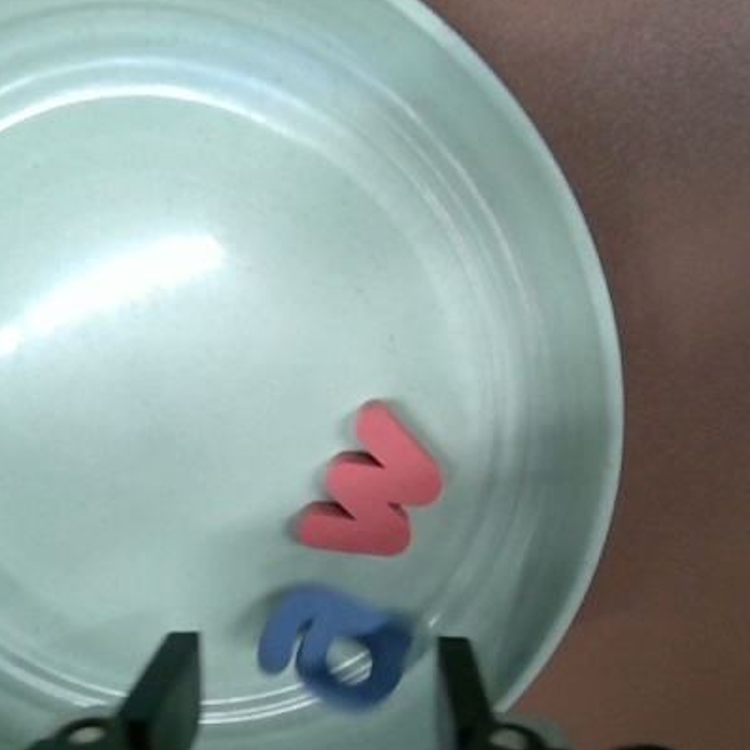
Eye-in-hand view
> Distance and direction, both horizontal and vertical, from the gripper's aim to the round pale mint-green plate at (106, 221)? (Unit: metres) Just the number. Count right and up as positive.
[-0.045, +0.105]
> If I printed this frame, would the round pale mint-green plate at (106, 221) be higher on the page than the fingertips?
yes
